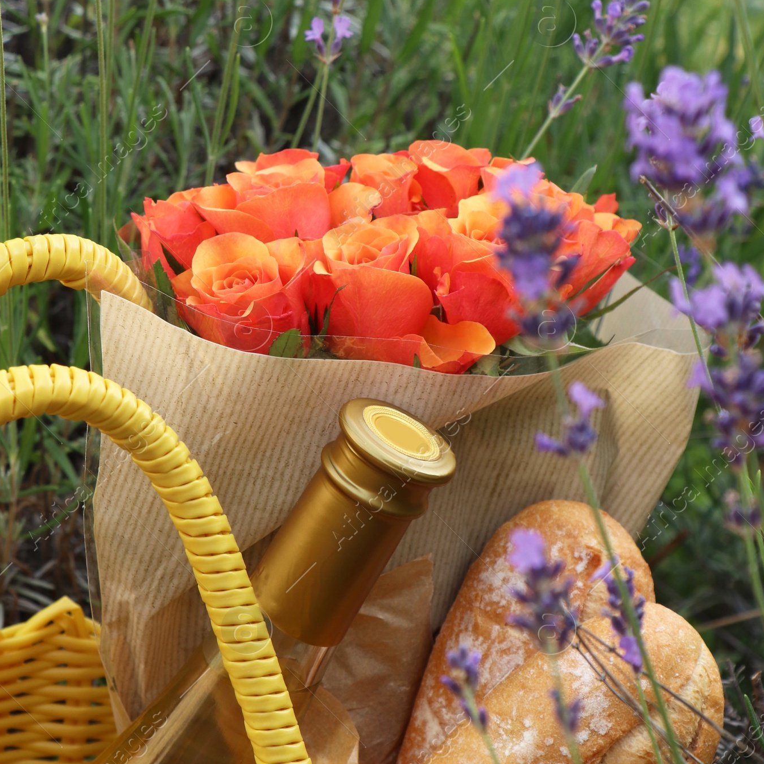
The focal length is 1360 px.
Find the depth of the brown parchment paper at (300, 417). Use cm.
approx. 53.1 cm
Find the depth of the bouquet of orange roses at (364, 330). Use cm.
approx. 53.8 cm
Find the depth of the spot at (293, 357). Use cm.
approx. 51.7 cm
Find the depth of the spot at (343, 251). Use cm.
approx. 52.7 cm
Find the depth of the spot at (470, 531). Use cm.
approx. 59.8 cm
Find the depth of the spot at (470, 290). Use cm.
approx. 53.2 cm
